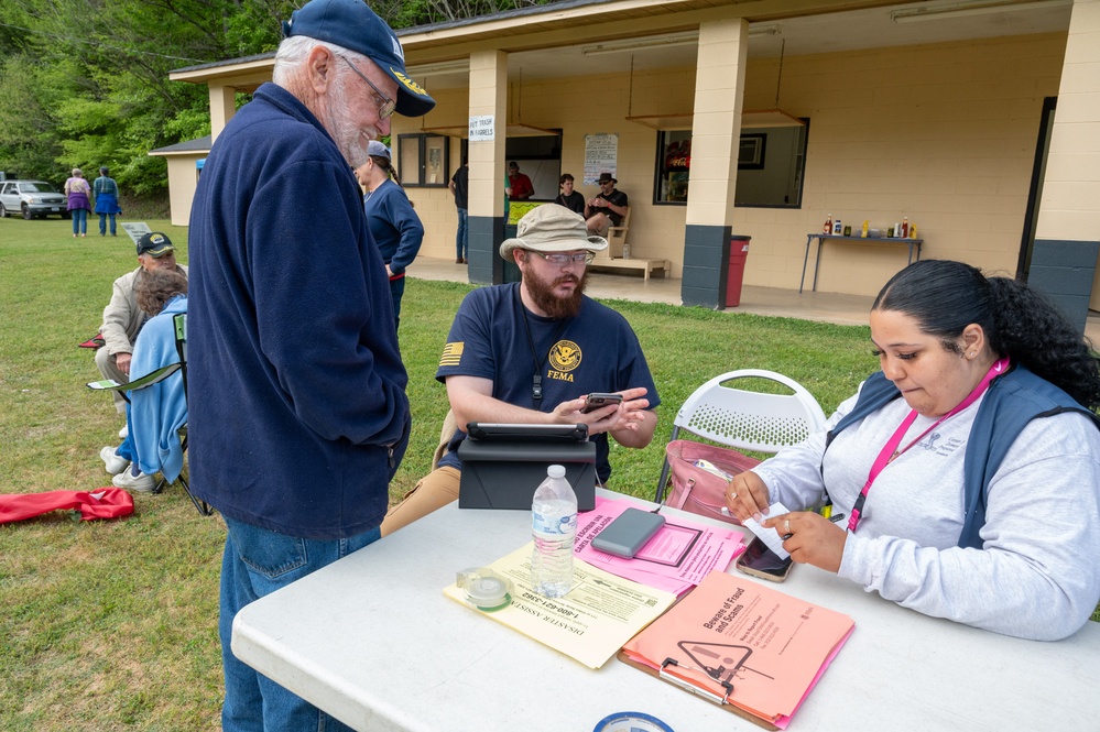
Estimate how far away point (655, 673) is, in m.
1.097
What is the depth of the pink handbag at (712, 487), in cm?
215.8
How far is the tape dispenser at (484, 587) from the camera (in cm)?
133.4
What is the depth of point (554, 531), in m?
1.409
